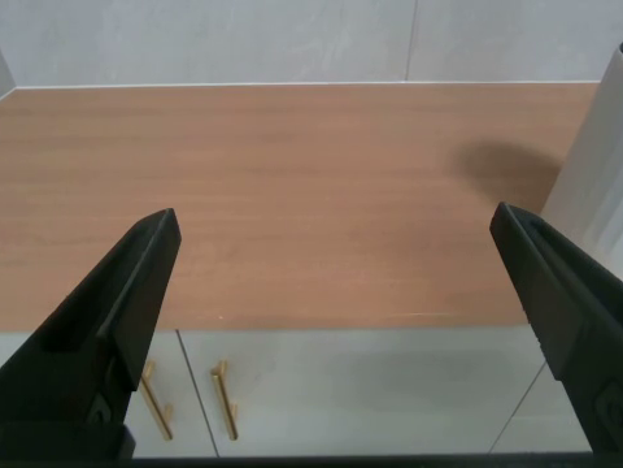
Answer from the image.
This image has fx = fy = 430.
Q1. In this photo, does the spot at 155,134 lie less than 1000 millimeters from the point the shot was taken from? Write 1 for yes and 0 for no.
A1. 1

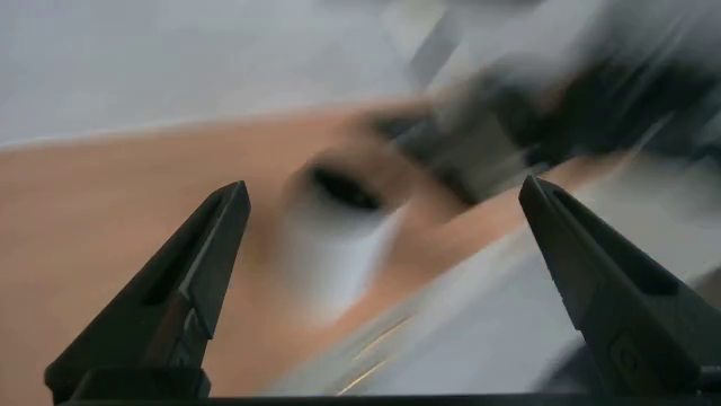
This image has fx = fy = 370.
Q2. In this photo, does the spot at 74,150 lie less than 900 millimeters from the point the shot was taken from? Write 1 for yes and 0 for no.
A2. 1

